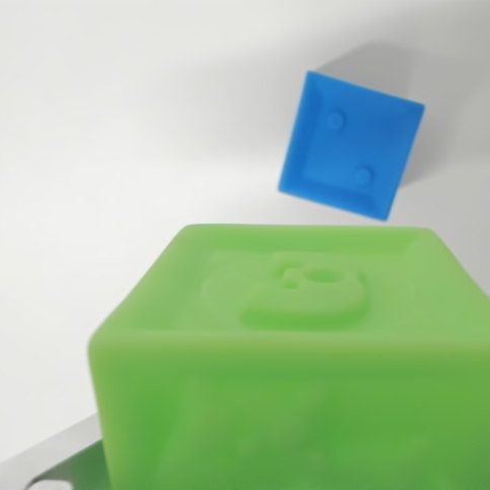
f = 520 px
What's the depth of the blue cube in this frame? roughly 9.1 in
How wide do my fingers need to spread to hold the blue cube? roughly 2.1 in
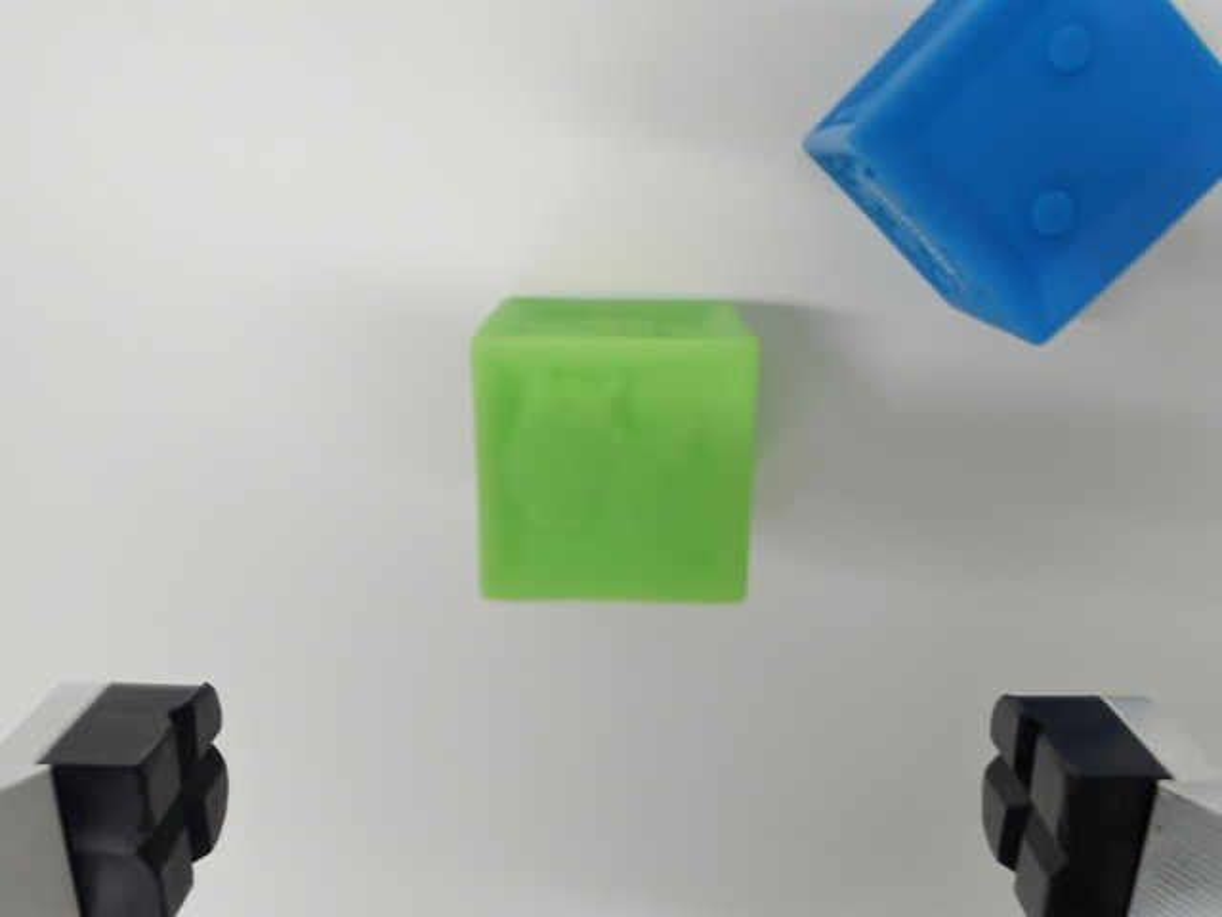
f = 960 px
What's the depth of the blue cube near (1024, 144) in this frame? roughly 6.8 in
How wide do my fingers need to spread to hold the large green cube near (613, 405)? roughly 2.1 in
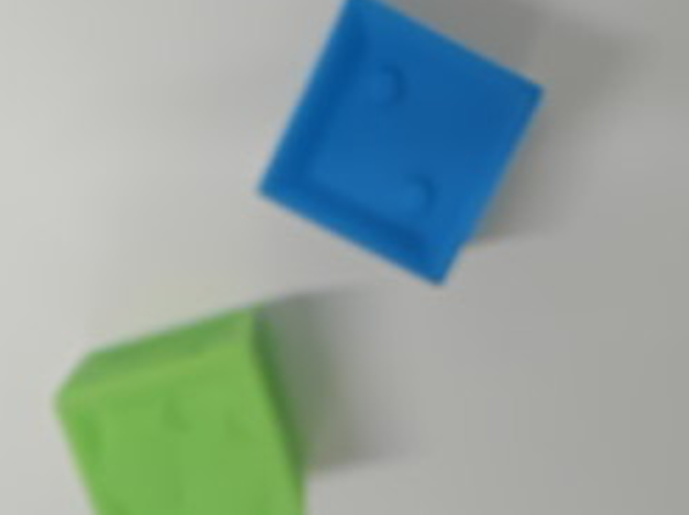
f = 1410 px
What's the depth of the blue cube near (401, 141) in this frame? roughly 14.0 in
